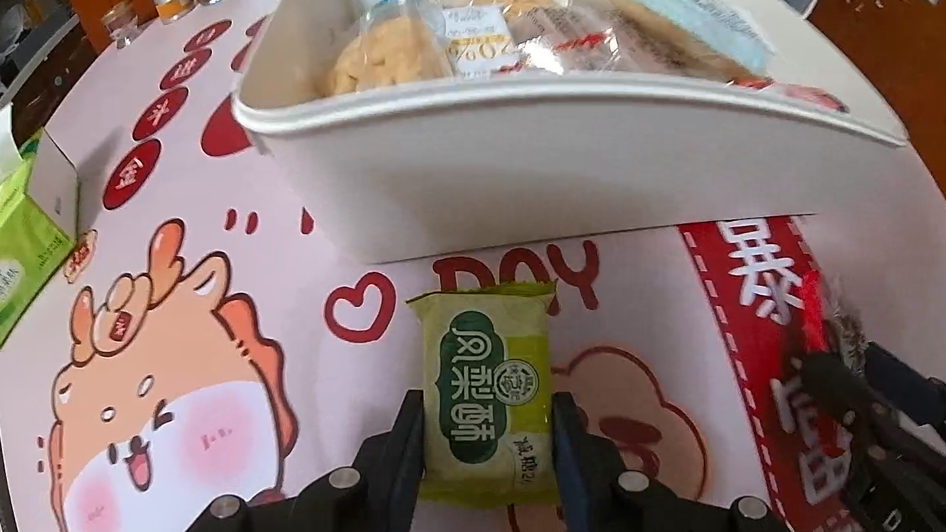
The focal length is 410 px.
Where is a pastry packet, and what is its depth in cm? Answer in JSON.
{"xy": [485, 395], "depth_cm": 11.1}
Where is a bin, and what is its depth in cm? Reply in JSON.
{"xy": [551, 171], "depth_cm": 12.1}
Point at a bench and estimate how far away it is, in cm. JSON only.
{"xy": [176, 355], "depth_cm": 14.2}
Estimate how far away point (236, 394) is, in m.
0.137
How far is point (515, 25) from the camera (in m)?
0.186
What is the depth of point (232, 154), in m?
0.192
